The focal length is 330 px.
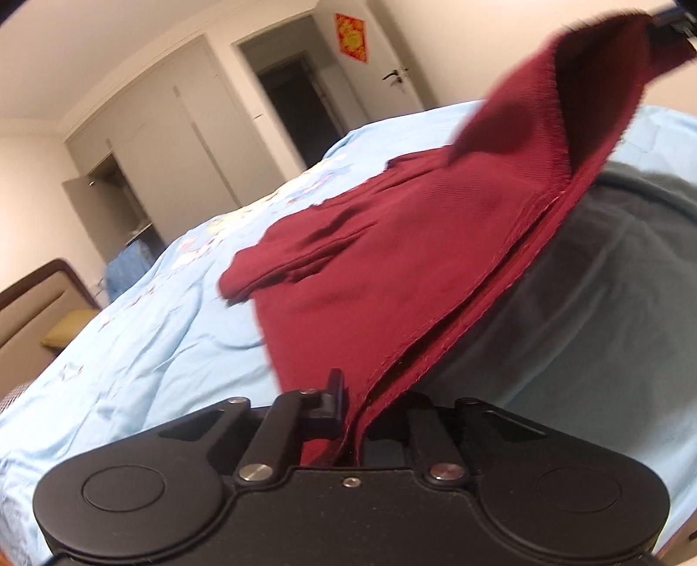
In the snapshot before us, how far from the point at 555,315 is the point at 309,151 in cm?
444.7

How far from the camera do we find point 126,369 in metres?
0.357

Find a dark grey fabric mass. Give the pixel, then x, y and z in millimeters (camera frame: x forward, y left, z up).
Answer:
[610, 304], at (131, -135, -3)

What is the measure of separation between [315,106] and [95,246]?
3301 mm

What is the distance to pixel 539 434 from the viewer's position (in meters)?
0.071

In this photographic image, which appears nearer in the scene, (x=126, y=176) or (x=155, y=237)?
(x=126, y=176)

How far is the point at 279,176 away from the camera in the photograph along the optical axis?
280.2 cm

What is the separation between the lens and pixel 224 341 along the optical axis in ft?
0.926

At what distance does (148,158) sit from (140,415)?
3.151m

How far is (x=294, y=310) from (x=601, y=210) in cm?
25.0

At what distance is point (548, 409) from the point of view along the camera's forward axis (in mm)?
119

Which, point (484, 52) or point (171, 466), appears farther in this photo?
point (484, 52)

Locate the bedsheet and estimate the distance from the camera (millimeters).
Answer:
(144, 348), 371 millimeters

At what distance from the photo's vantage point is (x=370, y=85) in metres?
2.366

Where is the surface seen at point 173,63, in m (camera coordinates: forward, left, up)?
(2.099, 1.695, 2.226)

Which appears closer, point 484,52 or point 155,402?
point 155,402

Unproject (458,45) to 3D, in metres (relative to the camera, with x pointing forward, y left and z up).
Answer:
(1.639, -0.724, 1.741)

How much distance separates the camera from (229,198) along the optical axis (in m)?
2.756

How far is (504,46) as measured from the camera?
1320mm

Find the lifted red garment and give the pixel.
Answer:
(392, 270)
